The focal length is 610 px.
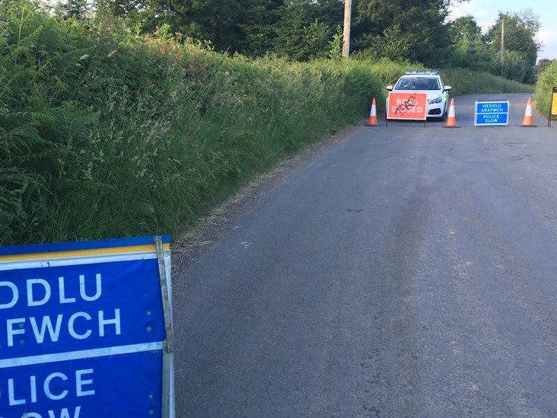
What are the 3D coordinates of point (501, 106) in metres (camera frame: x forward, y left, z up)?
(20.43, -7.29, 3.33)

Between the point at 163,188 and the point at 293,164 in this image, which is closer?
the point at 163,188

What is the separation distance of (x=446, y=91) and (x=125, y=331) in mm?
20943

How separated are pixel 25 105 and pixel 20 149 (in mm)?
592

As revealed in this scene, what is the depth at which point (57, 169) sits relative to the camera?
5.48 meters

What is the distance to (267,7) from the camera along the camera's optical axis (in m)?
35.4

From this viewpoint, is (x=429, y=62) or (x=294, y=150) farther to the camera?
(x=429, y=62)

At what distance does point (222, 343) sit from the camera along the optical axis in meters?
4.52

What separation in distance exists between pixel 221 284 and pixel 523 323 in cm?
258

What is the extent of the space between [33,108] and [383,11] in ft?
129

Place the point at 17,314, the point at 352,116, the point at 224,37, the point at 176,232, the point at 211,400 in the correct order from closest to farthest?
the point at 17,314
the point at 211,400
the point at 176,232
the point at 352,116
the point at 224,37

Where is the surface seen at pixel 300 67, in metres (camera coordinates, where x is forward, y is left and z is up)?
(18.29, -0.66, 4.21)

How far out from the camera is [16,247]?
111 inches

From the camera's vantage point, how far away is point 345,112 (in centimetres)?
2061

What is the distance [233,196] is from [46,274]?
6655 mm

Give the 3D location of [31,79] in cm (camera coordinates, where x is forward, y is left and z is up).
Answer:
(562, 231, 121)

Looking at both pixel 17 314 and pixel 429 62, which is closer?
pixel 17 314

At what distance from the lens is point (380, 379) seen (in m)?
4.04

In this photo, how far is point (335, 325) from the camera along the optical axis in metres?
4.85

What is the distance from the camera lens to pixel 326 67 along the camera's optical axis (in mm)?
21096

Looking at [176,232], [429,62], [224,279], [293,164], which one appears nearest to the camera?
[224,279]

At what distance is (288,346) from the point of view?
14.8 ft

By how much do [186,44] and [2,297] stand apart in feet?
27.6
